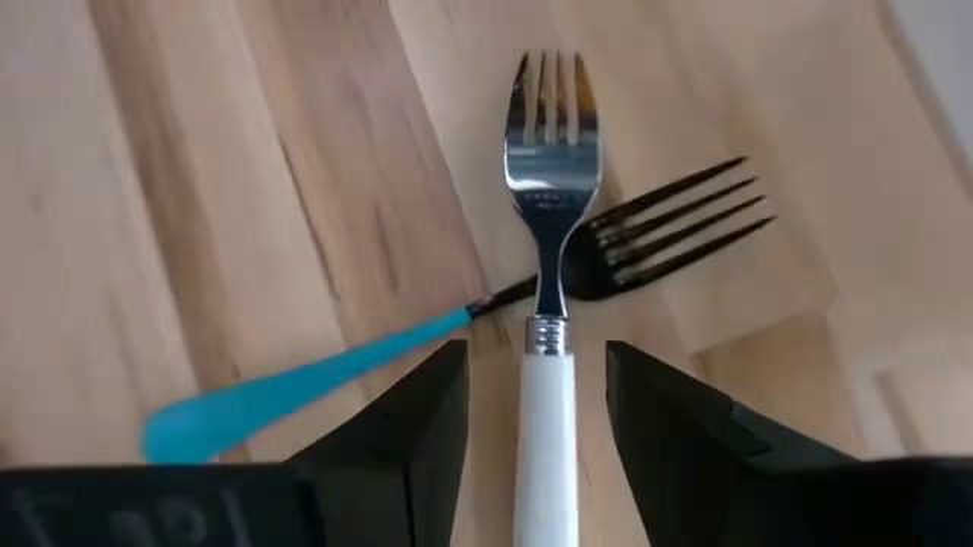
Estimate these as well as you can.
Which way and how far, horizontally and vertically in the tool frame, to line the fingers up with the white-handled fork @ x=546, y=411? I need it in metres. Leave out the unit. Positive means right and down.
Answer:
0.003, 0.021
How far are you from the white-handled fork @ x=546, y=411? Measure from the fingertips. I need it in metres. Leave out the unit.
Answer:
0.023
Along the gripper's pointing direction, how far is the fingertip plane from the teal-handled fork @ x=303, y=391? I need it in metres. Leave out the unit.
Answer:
0.020
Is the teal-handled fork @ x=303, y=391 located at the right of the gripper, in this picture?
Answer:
no
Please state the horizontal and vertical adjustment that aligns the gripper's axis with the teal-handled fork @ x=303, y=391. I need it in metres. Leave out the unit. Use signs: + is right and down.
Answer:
-0.063, 0.022
